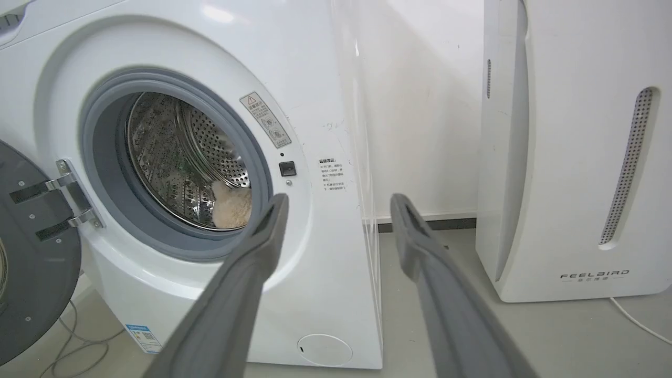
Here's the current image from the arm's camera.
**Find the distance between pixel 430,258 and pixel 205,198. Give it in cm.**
~63.6 centimeters

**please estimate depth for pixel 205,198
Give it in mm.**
~617 millimeters

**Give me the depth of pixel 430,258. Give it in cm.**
~8.1 centimeters

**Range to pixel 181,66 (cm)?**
~33.7 centimeters

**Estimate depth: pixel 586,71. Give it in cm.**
~39.2 centimeters

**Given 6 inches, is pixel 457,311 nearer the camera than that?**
Yes

